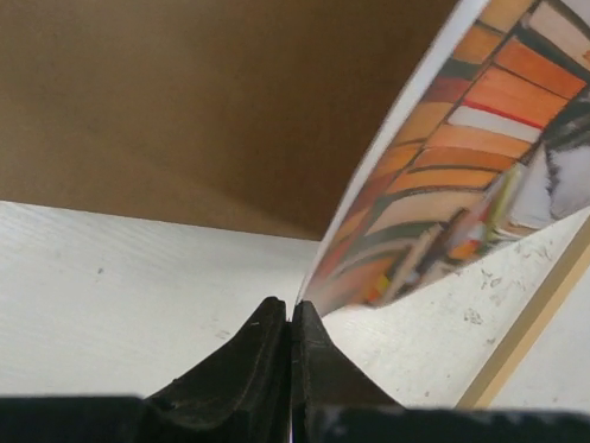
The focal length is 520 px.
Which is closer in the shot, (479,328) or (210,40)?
(210,40)

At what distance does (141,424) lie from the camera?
0.04m

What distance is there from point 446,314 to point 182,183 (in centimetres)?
22.4

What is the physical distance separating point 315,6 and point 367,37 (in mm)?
35

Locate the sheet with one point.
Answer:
(521, 113)

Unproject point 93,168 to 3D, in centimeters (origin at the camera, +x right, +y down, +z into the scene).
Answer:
(-10.4, -2.7, 27.0)

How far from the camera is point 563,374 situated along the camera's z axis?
0.46 metres

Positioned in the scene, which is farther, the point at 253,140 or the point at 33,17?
the point at 253,140

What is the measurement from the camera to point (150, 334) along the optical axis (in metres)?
0.31

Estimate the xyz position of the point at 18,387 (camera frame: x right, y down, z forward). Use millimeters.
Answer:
(-162, 97, 298)

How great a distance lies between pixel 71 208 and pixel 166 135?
63mm

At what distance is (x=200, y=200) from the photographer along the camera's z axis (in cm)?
29.4

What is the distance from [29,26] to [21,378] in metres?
0.19

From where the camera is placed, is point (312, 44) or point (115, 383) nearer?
point (312, 44)

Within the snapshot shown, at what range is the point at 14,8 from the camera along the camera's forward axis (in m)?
0.24

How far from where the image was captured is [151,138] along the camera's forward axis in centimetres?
27.5

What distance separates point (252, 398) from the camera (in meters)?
0.08

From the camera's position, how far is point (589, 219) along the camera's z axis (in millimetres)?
403
